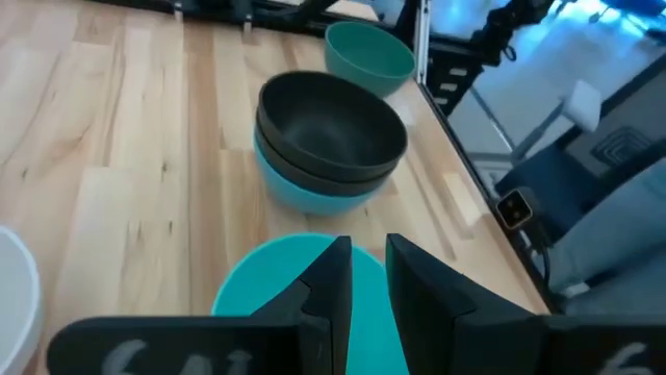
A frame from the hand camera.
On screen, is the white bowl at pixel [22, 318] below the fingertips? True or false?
True
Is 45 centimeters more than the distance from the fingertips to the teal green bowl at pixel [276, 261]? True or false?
True
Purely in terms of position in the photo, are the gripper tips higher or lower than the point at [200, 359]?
Higher
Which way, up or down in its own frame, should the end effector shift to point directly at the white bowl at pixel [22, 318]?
Down
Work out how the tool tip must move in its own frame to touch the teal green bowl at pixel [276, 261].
Left by 60 millimeters / down by 94 millimeters / forward by 144 millimeters
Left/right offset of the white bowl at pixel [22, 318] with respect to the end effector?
Left by 208 millimeters
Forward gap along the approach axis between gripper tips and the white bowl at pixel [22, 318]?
About 73 millimeters
